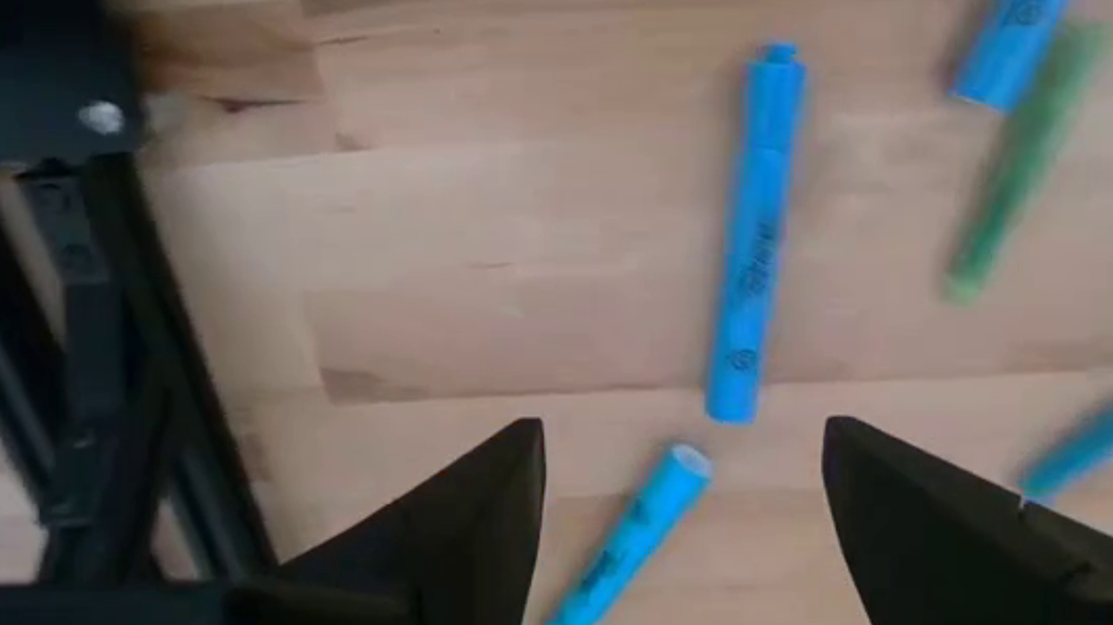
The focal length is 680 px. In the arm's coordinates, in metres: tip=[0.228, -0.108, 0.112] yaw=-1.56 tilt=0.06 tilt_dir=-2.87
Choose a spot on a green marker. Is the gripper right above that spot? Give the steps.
Green marker: at (1043, 117)
Spot straight below the gripper: (654, 241)
Error right in the picture ≈ 0.118 m
Error up in the picture ≈ 0.041 m
Picture right, in the arm's axes = (cos(yaw), sin(yaw)) = (cos(-1.56), sin(-1.56)) = (0.011, -1.000)
Picture up, in the arm's axes = (-sin(yaw), cos(yaw)) = (1.000, 0.011)
Move = error right × picture right + error up × picture up = 0.118 × (0.011, -1.000) + 0.041 × (1.000, 0.011) = (0.042, -0.118) m
Goal = tip + move = (0.228, -0.108) + (0.042, -0.118) = (0.270, -0.226) m
Length of the move = √(0.042² + (-0.118)²) = 0.125 m
Lined up (within 0.02 m)? 0.125 ≥ 0.02, so no
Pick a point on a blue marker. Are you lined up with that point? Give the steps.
Blue marker: at (774, 96)
Spot straight below the gripper: (654, 241)
Error right in the picture ≈ 0.035 m
Error up in the picture ≈ 0.047 m
Picture right, in the arm's axes = (cos(yaw), sin(yaw)) = (cos(-1.56), sin(-1.56)) = (0.011, -1.000)
Picture up, in the arm's axes = (-sin(yaw), cos(yaw)) = (1.000, 0.011)
Move = error right × picture right + error up × picture up = 0.035 × (0.011, -1.000) + 0.047 × (1.000, 0.011) = (0.047, -0.034) m
Goal = tip + move = (0.228, -0.108) + (0.047, -0.034) = (0.275, -0.142) m
Length of the move = √(0.047² + (-0.034)²) = 0.058 m
Lined up (within 0.02 m)? 0.058 ≥ 0.02, so no
